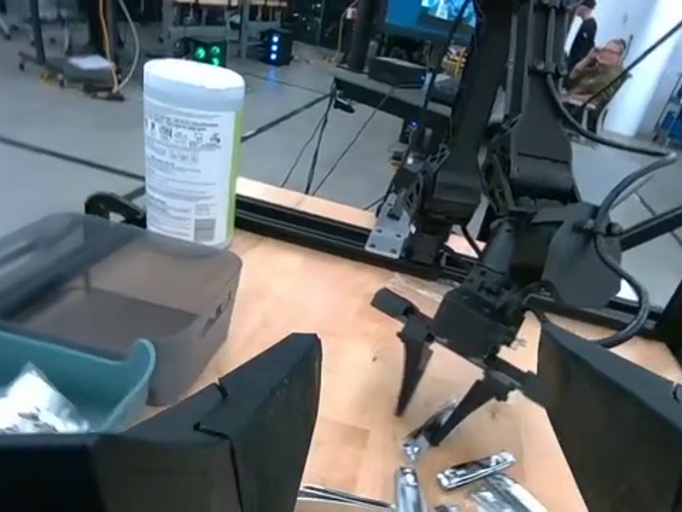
Need depth of the spot at (621, 416) from the camera. [cm]
=> 6.9 cm
What distance separates the spot at (95, 299) from the camera (cm)?
=> 48.7 cm
Which of the spot at (367, 80) or the spot at (300, 270) is the shorter distance from the camera?
=> The spot at (300, 270)
